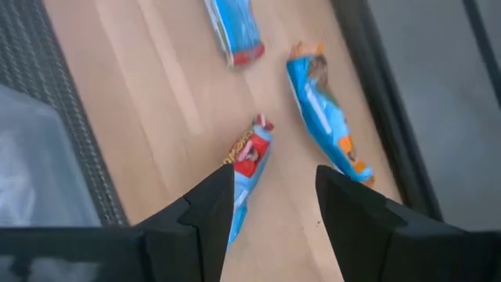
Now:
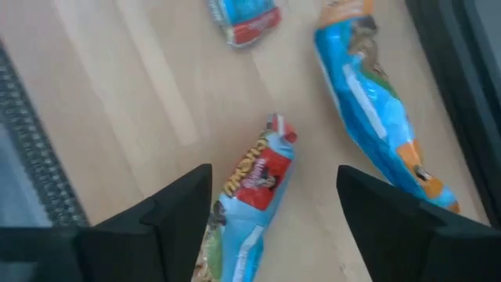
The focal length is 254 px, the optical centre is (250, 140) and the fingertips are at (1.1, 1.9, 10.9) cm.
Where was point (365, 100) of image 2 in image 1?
[318, 108]
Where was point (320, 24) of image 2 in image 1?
[291, 57]
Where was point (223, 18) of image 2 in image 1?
[227, 49]
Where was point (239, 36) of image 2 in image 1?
[236, 62]
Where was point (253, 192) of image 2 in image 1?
[243, 164]
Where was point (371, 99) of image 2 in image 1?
[322, 107]
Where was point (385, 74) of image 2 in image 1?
[331, 91]
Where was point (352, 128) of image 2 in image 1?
[310, 126]
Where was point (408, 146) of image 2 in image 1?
[344, 139]
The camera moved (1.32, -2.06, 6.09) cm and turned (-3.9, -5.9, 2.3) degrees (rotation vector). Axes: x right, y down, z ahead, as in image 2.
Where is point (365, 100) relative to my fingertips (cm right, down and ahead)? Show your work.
Match in image 1: (318, 108)
Lens distortion: small
Corrected for the turn = (318, 108) rotated by (3.9, 5.9, -2.3) degrees = (346, 85)
Disparity in x = 346 - 365 = -19 px
Pixels from centre = 346 - 250 = 96 px
Depth = (focal length * move right - pixels from centre * move ahead) / disparity = (254 * 1.32 - 96 * 6.09) / (-19) = (335.28 - 584.64) / (-19) = -249.36 / (-19) = 13.1 cm
Right of the camera = (x - centre x) * depth / focal length = (365 - 250) * 13.1 / 254 = 5.9 cm
Down from the camera = (y - centre y) * depth / focal length = (100 - 140) * 13.1 / 254 = -2.1 cm
Offset = (right, down, depth) - fingertips = (5.9, -2.1, 13.1) - (1.1, 1.9, 10.9) = (4.8, -4.0, 2.2) cm
Between the fingers? no
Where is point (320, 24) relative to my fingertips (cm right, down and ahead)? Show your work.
Match in image 1: (291, 57)
Lens distortion: small
Corrected for the turn = (291, 57) rotated by (3.9, 5.9, -2.3) degrees = (316, 33)
Disparity in y = 33 - 24 = 9 px, too small to triangulate
Depth by eye ~ 12.9 cm
Right of the camera = (x - centre x) * depth / focal length = (320 - 250) * 12.9 / 254 = 3.6 cm
Down from the camera = (y - centre y) * depth / focal length = (24 - 140) * 12.9 / 254 = -5.9 cm
Offset = (right, down, depth) - fingertips = (3.6, -5.9, 12.9) - (1.1, 1.9, 10.9) = (2.5, -7.8, 2.0) cm
Between the fingers? no
